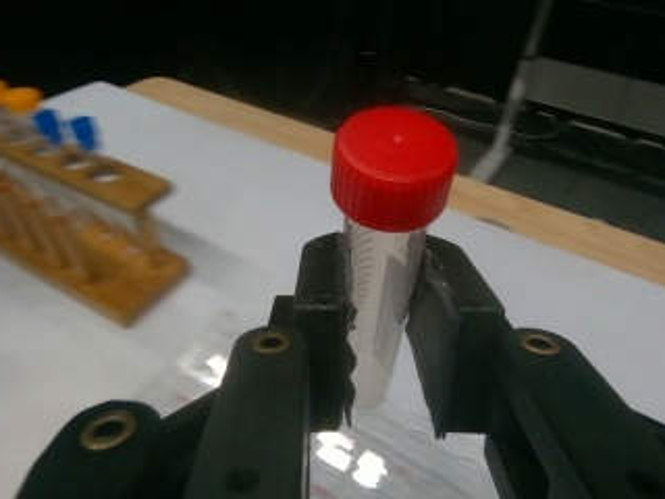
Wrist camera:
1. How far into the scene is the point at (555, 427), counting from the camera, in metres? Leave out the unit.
0.054
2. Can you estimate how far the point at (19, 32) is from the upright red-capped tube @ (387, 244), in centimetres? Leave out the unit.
132.7
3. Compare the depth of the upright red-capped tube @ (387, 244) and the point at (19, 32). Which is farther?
point at (19, 32)
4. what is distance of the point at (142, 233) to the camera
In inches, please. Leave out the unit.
12.4
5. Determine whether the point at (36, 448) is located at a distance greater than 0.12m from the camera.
Yep.
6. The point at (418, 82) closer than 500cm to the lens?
Yep.
